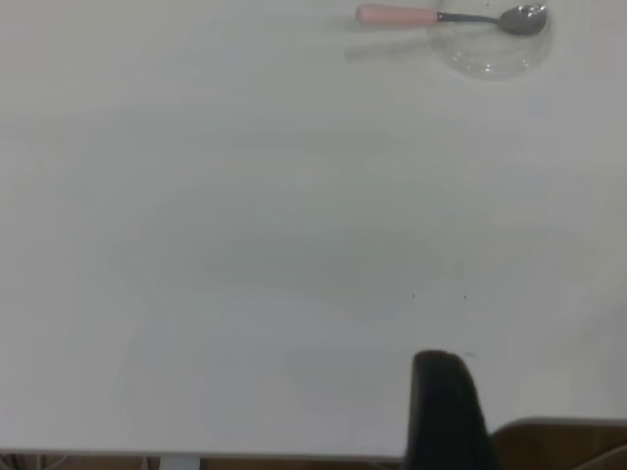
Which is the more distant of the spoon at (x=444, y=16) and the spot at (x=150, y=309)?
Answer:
spoon at (x=444, y=16)
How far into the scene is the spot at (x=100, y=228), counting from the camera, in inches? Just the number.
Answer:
20.0
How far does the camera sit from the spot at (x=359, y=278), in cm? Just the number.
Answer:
49.4
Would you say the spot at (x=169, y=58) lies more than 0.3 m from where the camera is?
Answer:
Yes.
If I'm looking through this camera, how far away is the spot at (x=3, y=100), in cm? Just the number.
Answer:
54.8
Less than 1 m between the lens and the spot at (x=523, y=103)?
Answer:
Yes.
